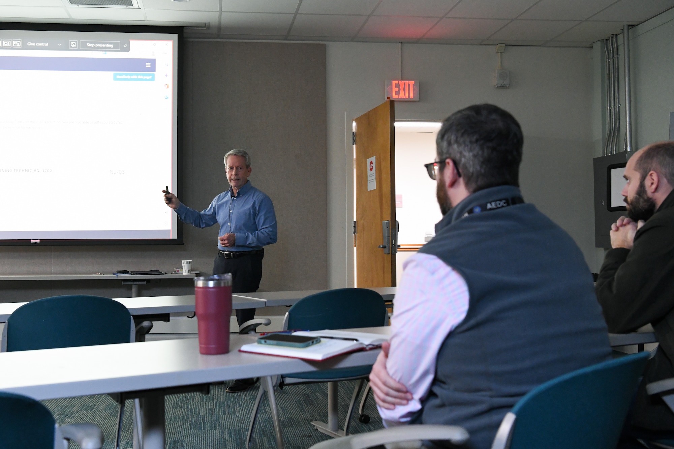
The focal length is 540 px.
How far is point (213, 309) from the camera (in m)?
1.19
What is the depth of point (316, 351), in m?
1.25
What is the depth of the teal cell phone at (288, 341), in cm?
126.1
